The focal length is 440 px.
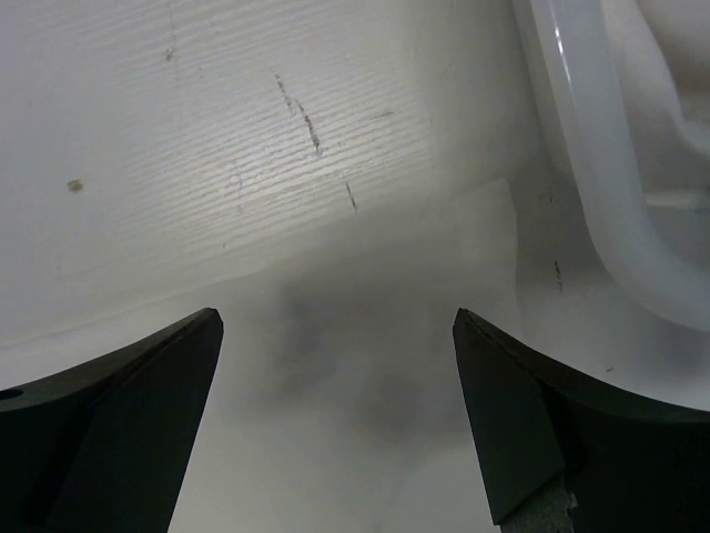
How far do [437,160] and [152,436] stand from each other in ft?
0.508

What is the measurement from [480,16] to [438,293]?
0.123m

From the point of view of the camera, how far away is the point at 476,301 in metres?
0.206

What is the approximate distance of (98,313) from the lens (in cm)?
20.6

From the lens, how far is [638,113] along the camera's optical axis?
3.75 inches

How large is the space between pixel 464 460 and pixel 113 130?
0.753 ft

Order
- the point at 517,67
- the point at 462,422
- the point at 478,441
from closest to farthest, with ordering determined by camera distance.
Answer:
the point at 478,441
the point at 517,67
the point at 462,422

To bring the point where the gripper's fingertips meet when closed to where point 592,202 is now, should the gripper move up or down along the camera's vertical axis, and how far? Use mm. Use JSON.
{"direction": "up", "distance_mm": 33}

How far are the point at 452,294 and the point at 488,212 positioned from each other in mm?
41

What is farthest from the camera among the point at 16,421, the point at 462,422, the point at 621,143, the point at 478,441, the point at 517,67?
the point at 462,422

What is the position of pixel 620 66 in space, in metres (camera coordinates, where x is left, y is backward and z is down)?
(-0.058, -0.094, -0.045)

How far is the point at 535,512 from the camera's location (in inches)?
3.36

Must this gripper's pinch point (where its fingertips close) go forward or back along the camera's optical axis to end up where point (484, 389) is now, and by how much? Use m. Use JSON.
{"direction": "back", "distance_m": 0.031}

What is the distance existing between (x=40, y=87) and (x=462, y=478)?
0.889 feet

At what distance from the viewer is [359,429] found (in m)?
0.216

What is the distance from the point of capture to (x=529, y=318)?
208mm

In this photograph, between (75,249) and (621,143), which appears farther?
(75,249)

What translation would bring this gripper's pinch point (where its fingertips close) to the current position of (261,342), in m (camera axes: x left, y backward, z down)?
(0.039, -0.059, 0.017)

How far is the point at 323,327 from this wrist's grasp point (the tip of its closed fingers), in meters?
0.059

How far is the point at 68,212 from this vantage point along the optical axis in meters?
0.198

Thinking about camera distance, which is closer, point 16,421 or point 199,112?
point 16,421

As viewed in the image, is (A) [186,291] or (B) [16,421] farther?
(A) [186,291]

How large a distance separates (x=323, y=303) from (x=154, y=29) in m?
0.141

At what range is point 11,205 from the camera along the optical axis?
0.198m

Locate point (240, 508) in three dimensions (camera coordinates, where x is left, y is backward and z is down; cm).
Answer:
(6.0, -22.3, 12.1)

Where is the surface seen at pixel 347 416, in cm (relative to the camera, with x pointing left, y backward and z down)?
(0.4, -21.5, 7.1)

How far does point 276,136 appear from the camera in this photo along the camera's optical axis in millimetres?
193
